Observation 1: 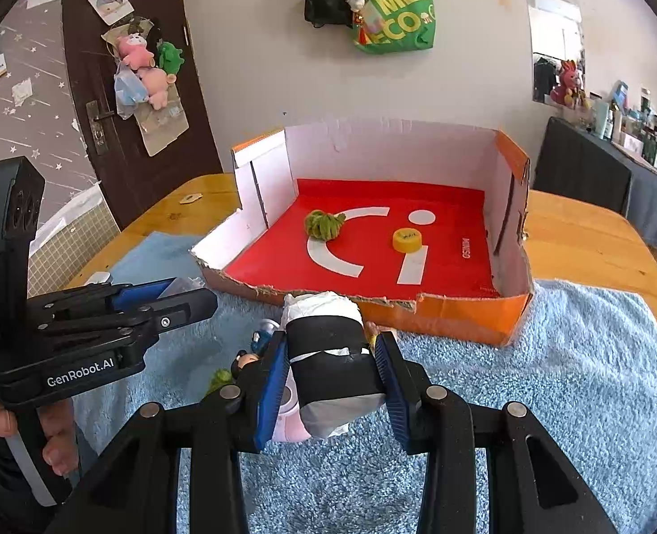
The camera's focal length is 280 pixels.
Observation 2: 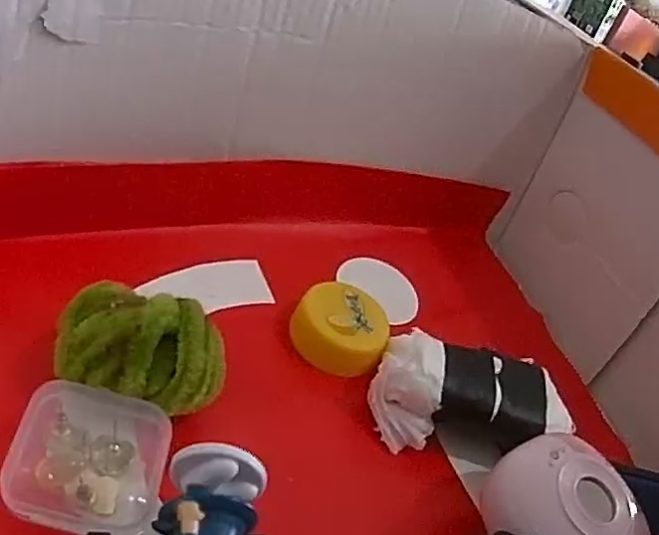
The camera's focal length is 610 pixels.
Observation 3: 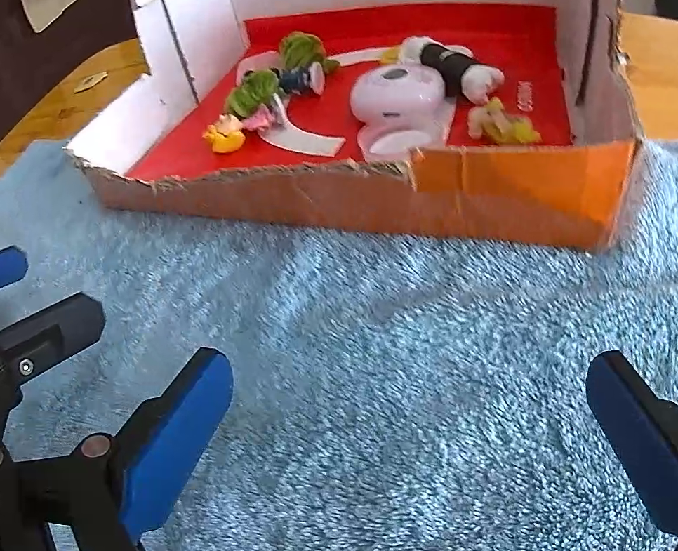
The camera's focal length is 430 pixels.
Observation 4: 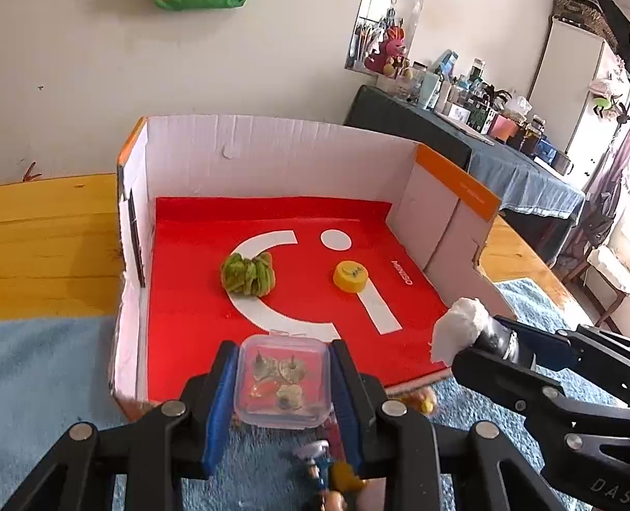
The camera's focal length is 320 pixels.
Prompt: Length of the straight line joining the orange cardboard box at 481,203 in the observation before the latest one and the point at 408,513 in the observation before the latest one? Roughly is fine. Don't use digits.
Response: one hundred three millimetres

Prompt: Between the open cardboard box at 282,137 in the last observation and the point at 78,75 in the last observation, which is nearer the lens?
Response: the open cardboard box at 282,137 in the last observation

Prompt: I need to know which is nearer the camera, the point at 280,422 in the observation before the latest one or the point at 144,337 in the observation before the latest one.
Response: the point at 280,422 in the observation before the latest one

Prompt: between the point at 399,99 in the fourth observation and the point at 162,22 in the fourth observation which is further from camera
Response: the point at 399,99 in the fourth observation

